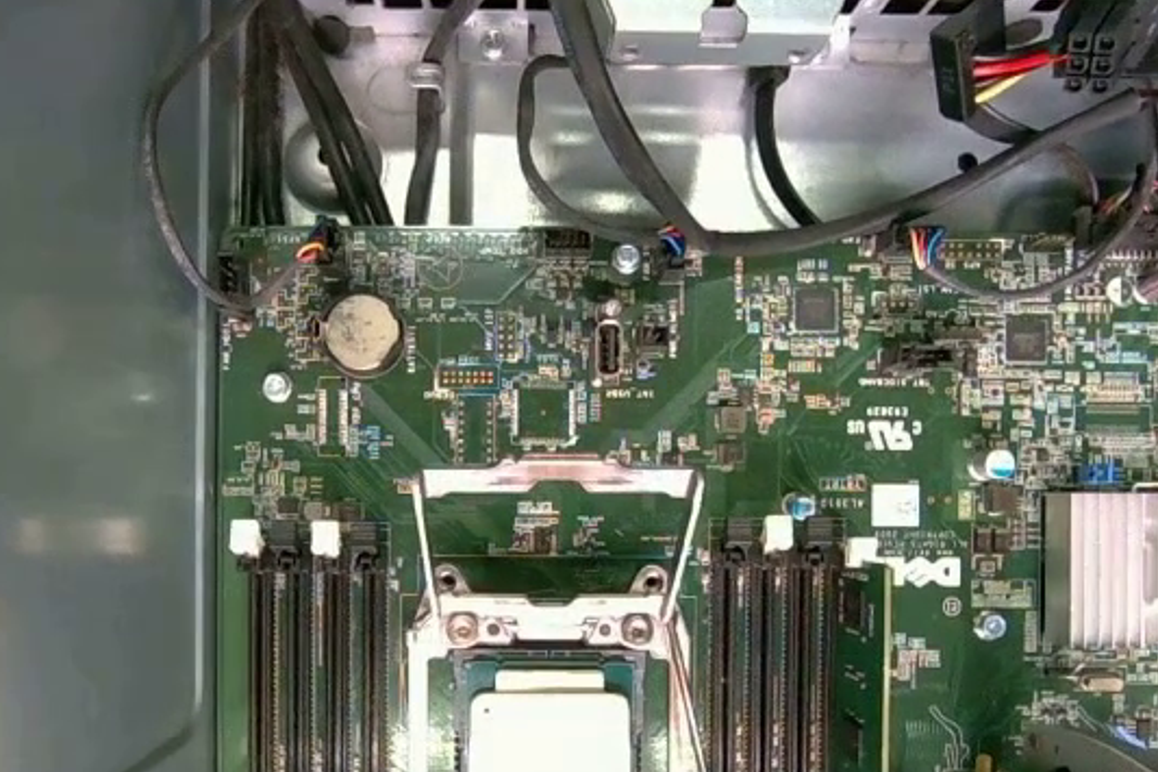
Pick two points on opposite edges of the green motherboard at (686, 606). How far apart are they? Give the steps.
Actual size ≈ 22.7 cm
Opposite edges: (221, 596), (1081, 615)
Size in the image = √((1081 - 221)² + (615 - 596)²) = 860 px
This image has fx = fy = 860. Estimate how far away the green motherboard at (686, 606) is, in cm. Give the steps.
Distance = focal length · actual size / size in the image = 860 · 22.7 / 860 = 22.7 cm
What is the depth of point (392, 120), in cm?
25.1
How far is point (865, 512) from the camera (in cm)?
23.4
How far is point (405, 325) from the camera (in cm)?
23.3
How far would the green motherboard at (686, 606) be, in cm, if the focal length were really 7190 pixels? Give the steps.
Distance = focal length · actual size / size in the image = 7190 · 22.7 / 860 = 189.8 cm
